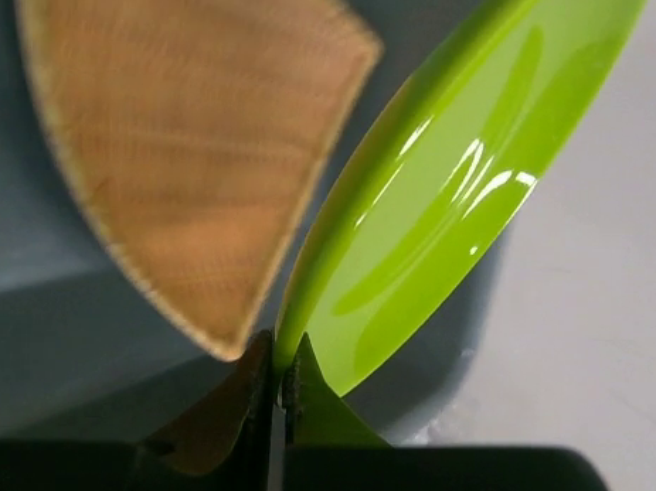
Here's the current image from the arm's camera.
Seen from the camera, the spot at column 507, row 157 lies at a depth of two hundred two millimetres.
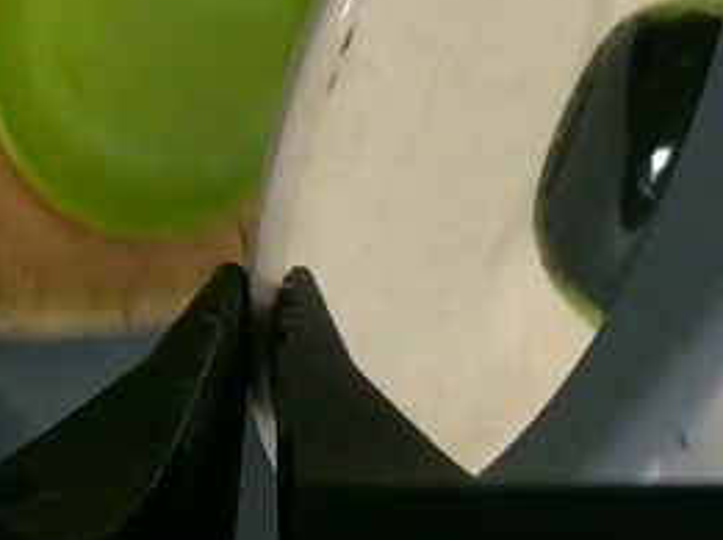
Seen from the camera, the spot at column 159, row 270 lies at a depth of three hundred fifty-six millimetres.
